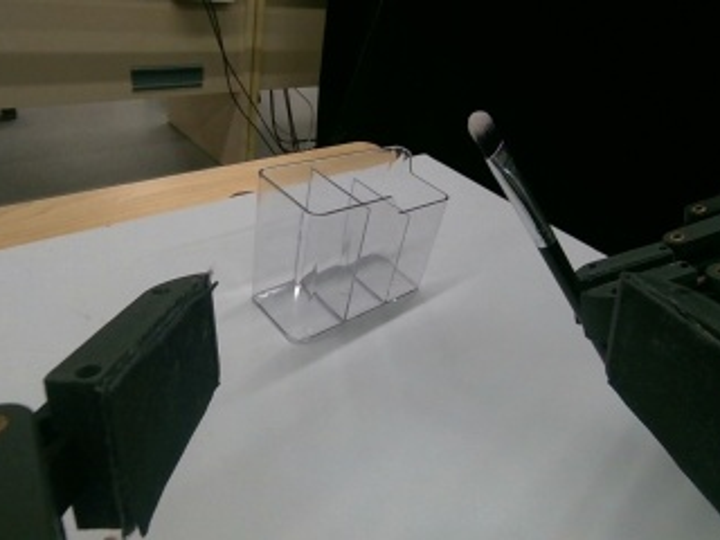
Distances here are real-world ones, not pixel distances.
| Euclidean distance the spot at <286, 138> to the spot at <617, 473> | 173cm |
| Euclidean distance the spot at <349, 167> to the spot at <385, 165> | 3cm |
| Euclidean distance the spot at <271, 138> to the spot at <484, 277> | 149cm |
